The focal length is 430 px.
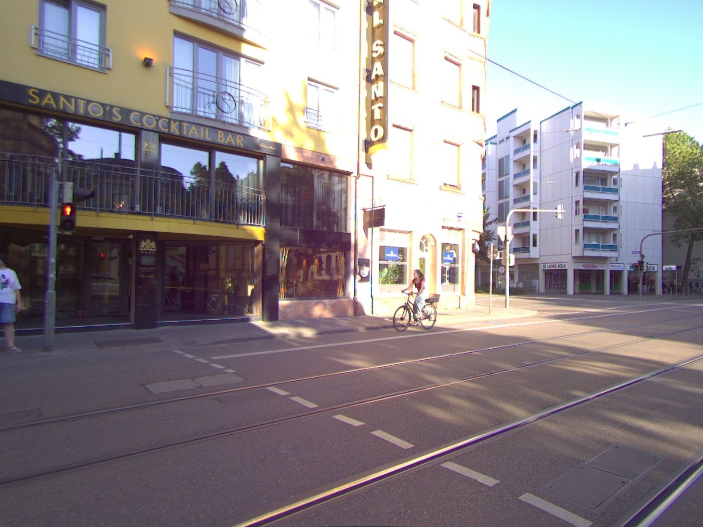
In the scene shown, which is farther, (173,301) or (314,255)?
(173,301)

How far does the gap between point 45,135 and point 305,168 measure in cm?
708

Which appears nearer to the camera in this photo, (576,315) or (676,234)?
(576,315)

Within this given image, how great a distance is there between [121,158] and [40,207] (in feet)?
7.69

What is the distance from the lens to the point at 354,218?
15422 millimetres

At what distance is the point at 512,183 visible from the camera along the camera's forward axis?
50301 millimetres

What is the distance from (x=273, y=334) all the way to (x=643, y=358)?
7826 mm

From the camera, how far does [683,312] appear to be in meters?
17.8

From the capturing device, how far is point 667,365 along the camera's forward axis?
7.19 m

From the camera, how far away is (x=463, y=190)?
765 inches

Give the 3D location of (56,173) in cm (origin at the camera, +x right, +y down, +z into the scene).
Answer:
(-701, -206, 1052)

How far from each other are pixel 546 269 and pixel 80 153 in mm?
50247

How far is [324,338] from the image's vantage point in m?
10.2

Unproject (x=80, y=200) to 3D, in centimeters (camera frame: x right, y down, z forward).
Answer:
(-641, -142, 1043)

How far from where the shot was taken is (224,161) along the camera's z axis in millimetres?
12989

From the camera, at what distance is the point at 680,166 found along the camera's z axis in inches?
1857

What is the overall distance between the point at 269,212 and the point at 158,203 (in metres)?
3.05

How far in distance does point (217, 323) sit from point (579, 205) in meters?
42.5

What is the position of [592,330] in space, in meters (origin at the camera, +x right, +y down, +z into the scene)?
(6.68, 1.77, 11.77)

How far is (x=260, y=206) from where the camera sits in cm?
1333

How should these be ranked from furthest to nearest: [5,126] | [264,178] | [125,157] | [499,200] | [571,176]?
1. [499,200]
2. [571,176]
3. [264,178]
4. [125,157]
5. [5,126]

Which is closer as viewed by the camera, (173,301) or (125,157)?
(125,157)

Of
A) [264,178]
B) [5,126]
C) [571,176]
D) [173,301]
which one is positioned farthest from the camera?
[571,176]
